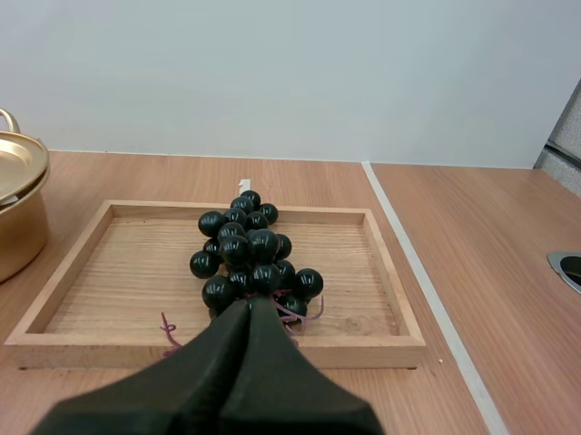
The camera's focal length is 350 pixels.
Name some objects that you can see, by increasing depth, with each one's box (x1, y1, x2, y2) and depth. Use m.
dark grape bunch: [190, 190, 323, 327], 0.235 m
wooden tray: [5, 201, 425, 368], 0.255 m
gold metal pot: [0, 110, 50, 282], 0.268 m

